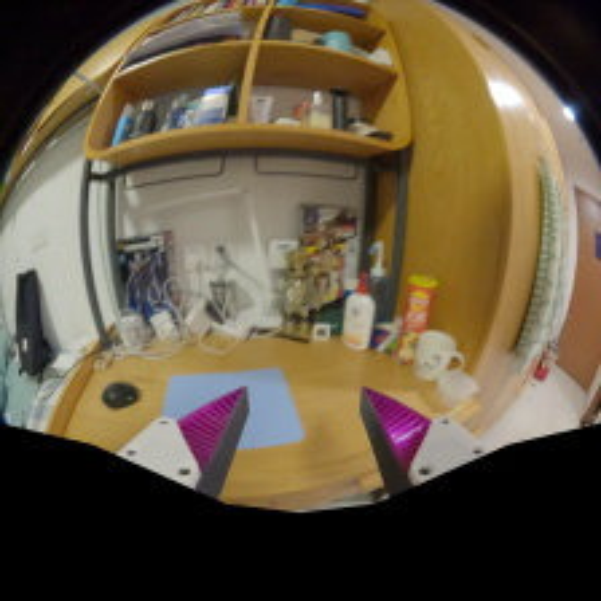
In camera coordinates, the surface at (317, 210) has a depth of 67.7 centimetres.
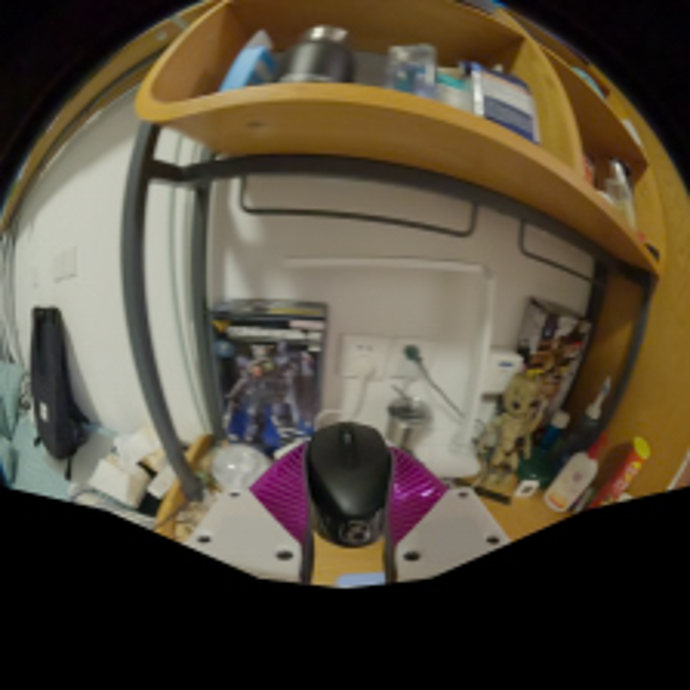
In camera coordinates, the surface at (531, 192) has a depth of 22.1 centimetres.
